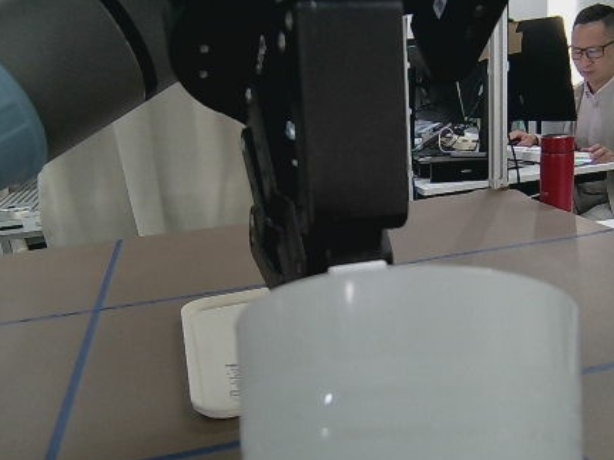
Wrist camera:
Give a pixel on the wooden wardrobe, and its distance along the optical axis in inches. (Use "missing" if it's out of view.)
missing
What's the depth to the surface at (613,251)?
about 36.7 inches
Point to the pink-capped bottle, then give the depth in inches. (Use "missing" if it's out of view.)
missing
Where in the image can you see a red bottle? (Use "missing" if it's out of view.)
(560,170)
